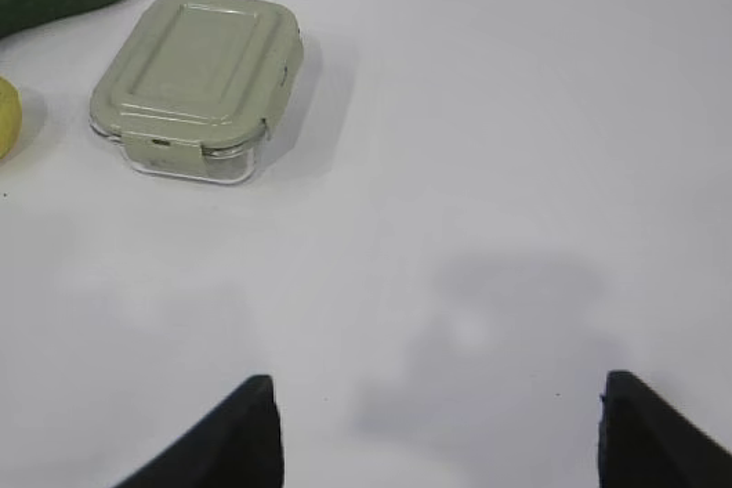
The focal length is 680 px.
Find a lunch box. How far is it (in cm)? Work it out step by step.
Location: (202, 80)
Edge pixels: (126, 41), (276, 124)
Apparent size = √((276 - 126)² + (124 - 41)²) = 171 px
Actual size ≈ 10.6 cm
Distance from the camera = focal length × actual size / apparent size = 680 × 10.6 / 171 = 42.2 cm
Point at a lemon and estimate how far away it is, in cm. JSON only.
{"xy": [7, 115], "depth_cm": 41.7}
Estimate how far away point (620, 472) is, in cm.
10.6
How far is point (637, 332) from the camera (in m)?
0.40
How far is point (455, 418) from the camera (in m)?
0.36
